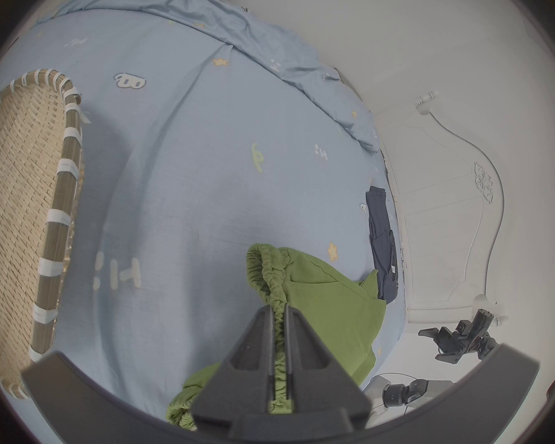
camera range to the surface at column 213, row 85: 8 inches
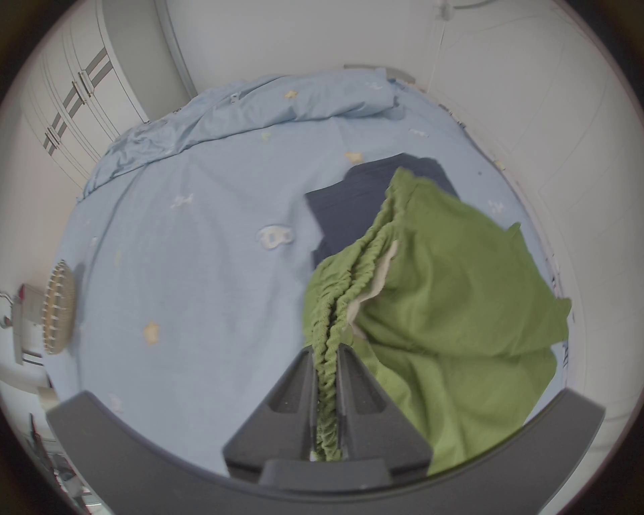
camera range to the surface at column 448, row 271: 7 inches
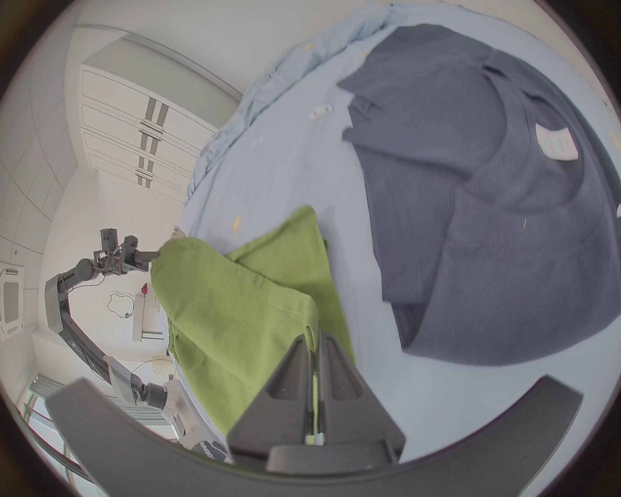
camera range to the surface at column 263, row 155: 12 inches
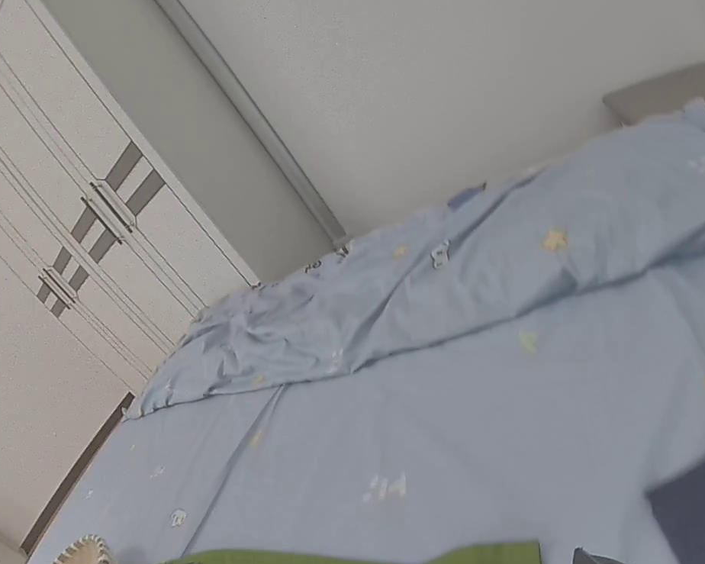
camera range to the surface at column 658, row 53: 39 inches
